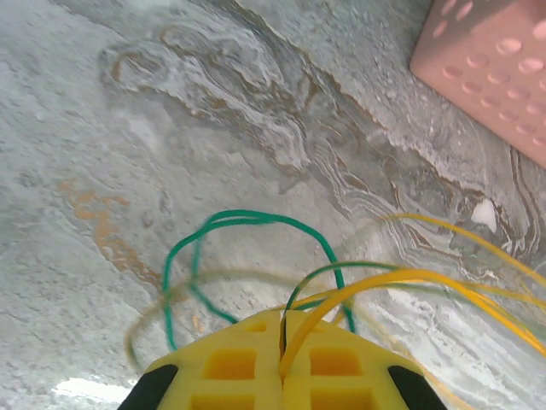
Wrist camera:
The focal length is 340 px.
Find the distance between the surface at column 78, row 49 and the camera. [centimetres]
14 cm
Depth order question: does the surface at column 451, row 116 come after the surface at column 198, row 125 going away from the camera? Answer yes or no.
Yes
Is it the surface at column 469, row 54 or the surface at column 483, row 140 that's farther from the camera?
The surface at column 483, row 140
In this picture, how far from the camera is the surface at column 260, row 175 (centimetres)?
16 cm
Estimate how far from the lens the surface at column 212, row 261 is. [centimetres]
15 cm
